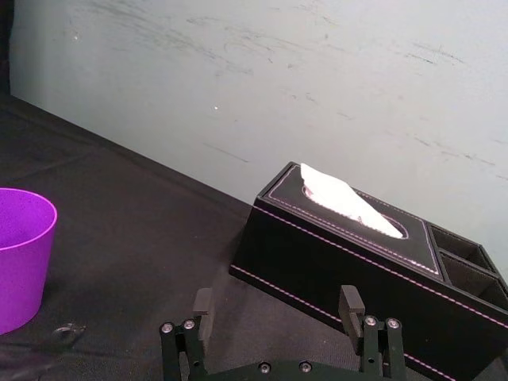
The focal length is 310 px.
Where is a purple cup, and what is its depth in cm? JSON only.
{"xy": [20, 254], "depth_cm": 17.5}
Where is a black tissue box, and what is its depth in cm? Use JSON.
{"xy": [357, 254], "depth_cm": 26.4}
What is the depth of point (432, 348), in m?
0.27
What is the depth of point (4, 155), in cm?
37.7
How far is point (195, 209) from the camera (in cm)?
40.4
